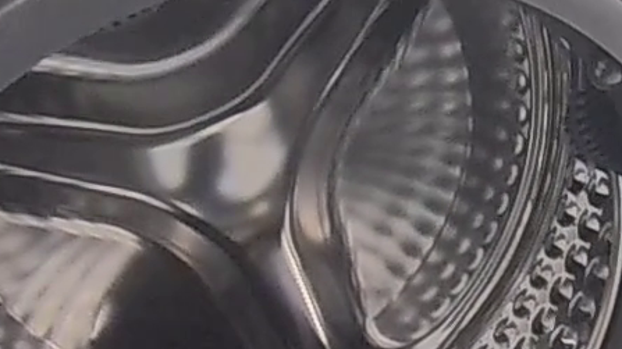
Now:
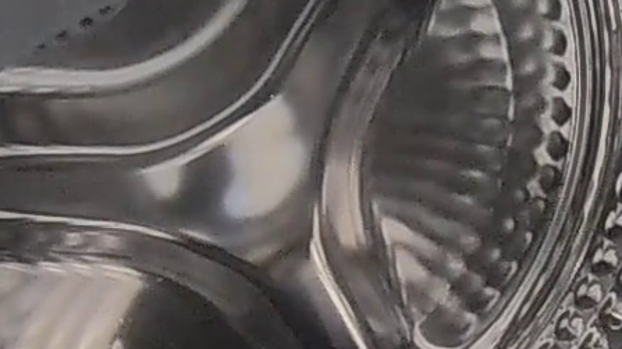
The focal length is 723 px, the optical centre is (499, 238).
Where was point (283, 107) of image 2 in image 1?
[269, 112]
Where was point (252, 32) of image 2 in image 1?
[252, 45]
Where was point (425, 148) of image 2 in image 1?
[394, 162]
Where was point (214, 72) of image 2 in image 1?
[216, 75]
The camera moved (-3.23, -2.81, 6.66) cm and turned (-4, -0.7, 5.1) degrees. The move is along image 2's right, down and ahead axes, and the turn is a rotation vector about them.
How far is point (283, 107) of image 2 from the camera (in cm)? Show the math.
Same point in image 1: (269, 112)
Lens distortion: too large to triangulate
Estimated depth ~ 36.3 cm
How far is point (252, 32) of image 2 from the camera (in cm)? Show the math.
Same point in image 1: (252, 45)
Lens distortion: too large to triangulate
Estimated depth ~ 34.2 cm
